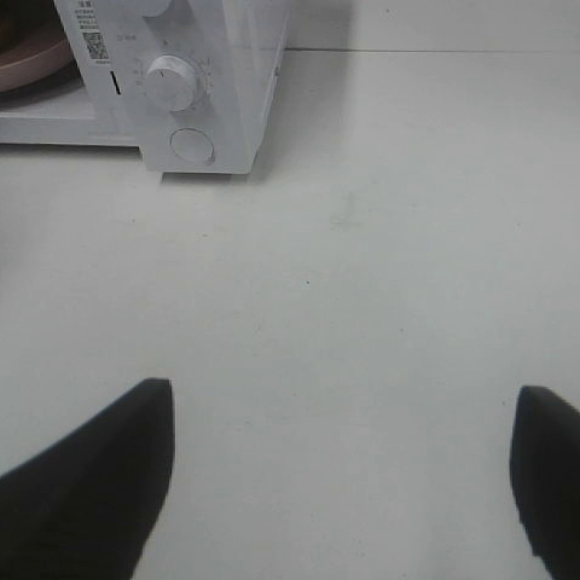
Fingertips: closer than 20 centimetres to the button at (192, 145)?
No.
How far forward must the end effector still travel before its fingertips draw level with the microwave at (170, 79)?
36.7 centimetres.
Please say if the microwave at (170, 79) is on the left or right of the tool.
Left.
